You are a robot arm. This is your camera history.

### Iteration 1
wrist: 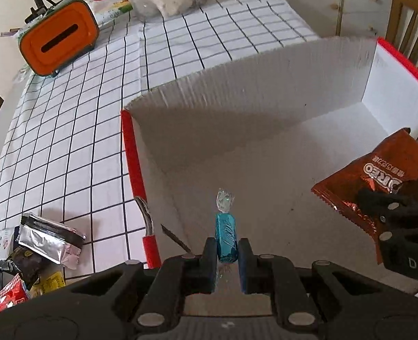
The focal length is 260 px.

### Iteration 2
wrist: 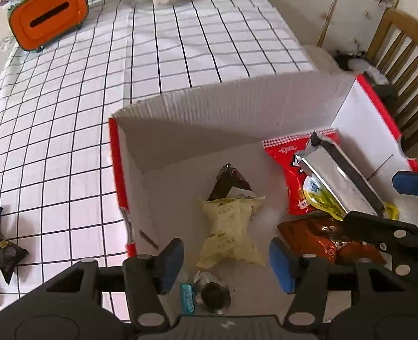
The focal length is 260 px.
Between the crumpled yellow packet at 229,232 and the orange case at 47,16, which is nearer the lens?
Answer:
The crumpled yellow packet.
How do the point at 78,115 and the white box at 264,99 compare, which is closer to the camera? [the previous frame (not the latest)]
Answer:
The white box at 264,99.
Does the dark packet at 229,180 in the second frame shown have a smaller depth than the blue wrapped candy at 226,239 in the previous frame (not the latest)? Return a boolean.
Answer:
False
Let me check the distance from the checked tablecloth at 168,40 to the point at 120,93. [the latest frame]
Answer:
6.1 inches.
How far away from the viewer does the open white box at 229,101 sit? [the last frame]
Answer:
10.1 inches.
